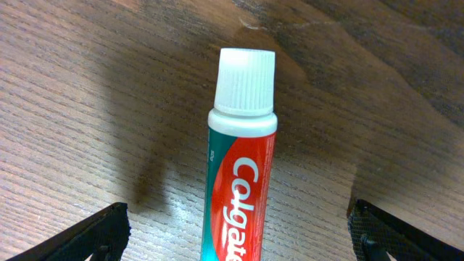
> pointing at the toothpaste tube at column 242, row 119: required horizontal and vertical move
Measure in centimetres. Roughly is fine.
right: 0, up: 5
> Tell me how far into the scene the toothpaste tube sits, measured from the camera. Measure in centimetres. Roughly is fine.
7
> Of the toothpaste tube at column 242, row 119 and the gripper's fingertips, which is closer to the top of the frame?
the toothpaste tube at column 242, row 119
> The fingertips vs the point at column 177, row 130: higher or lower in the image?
lower
